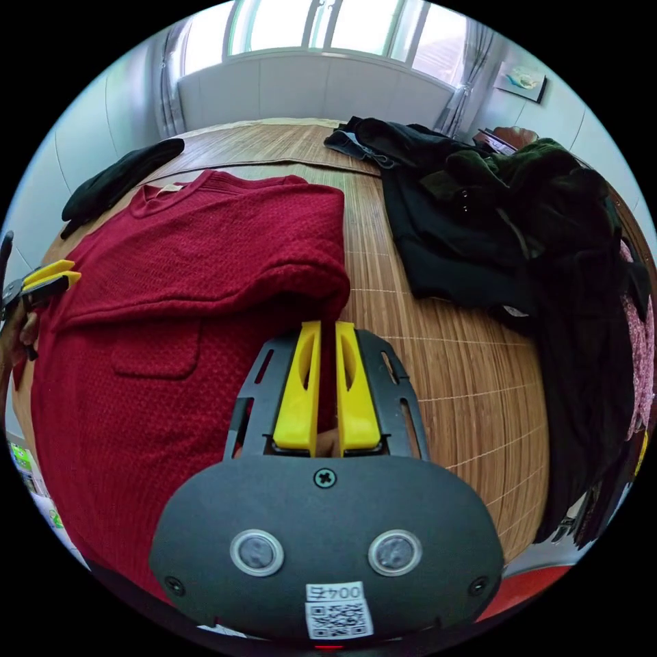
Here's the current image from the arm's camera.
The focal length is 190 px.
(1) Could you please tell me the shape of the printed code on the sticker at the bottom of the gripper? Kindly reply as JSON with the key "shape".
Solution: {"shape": "square"}
(2) Could you figure out which of the surface at (192, 467) and the spot located at (172, 288) is farther away?
Solution: the spot located at (172, 288)
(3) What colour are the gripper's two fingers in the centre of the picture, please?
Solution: Yellow
(4) Depth check: is the surface at (213, 328) in front of the surface at (448, 313) from the camera's point of view?
Solution: yes
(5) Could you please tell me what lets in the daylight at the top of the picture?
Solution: A window
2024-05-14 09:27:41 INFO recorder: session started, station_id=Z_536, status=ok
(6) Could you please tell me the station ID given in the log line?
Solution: Z_536
